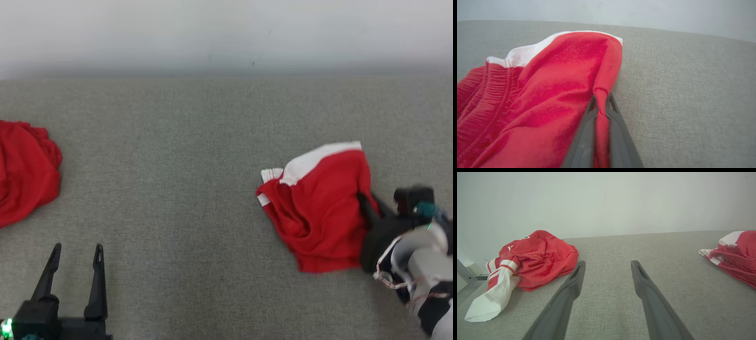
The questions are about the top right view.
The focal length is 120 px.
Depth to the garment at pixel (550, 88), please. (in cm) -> That's 11.1 cm.
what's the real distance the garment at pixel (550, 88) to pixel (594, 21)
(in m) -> 0.404 m or so.
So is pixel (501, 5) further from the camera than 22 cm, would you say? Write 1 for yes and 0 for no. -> 1
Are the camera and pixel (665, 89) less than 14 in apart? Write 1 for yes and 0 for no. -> 1
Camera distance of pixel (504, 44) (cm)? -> Around 21.7 cm.
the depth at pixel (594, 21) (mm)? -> That's 418 mm.
